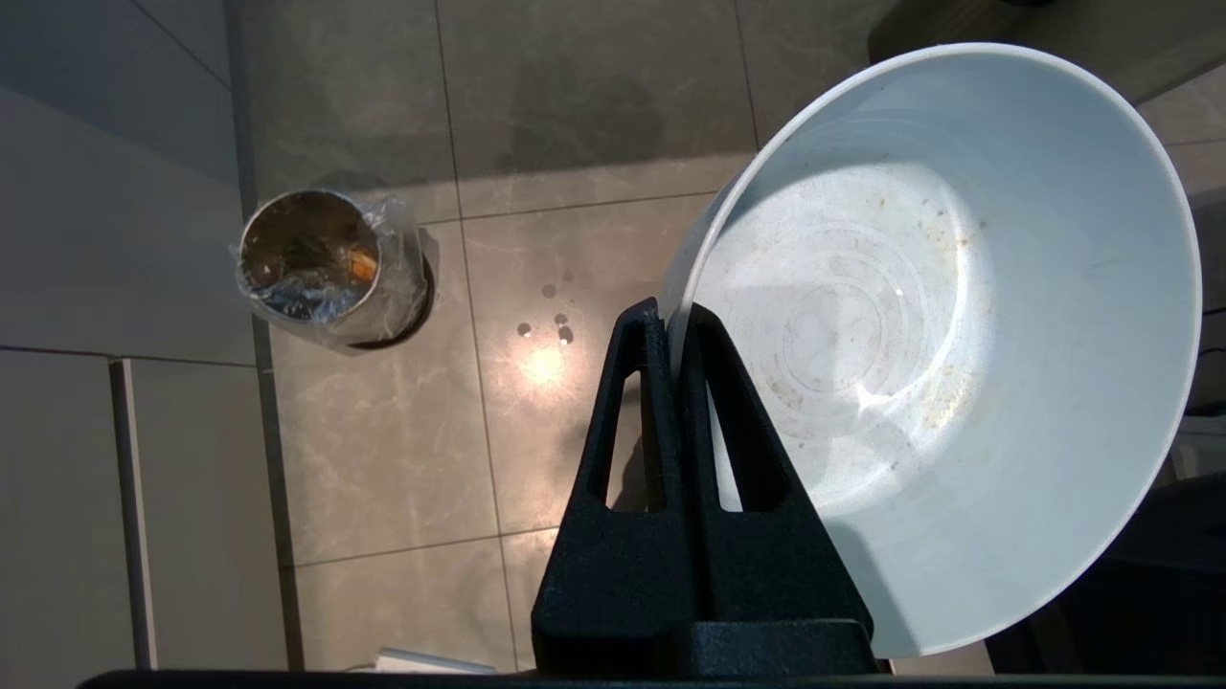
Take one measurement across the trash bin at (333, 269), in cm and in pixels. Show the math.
Physical size: about 21.2 cm
Opposite edges: (323, 342), (345, 196)
Size in the image = sqrt((345 - 323)^2 + (342 - 196)^2) = 148 px
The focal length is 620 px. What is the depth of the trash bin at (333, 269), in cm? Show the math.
Depth = focal length * physical size / size in the image = 620 * 21.2 / 148 = 88.8 cm
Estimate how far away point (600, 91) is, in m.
1.205
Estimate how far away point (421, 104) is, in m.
1.167
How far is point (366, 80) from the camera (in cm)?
115.7
